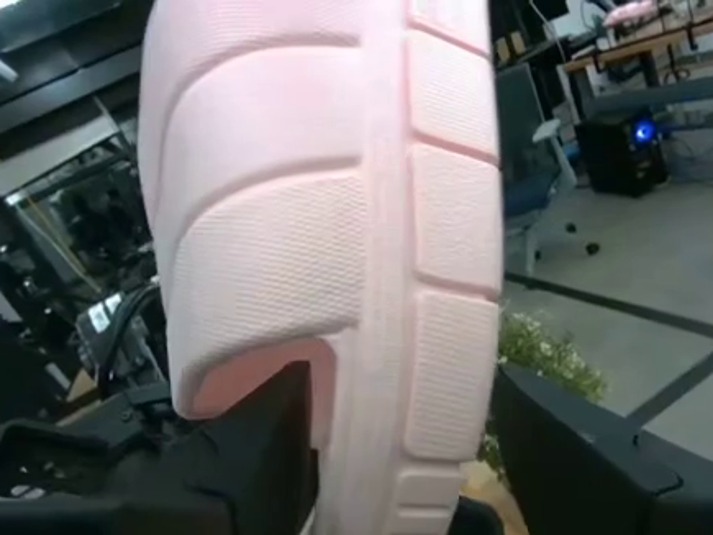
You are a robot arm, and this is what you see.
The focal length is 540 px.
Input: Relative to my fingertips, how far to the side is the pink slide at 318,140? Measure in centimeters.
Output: 1.8 centimeters to the left
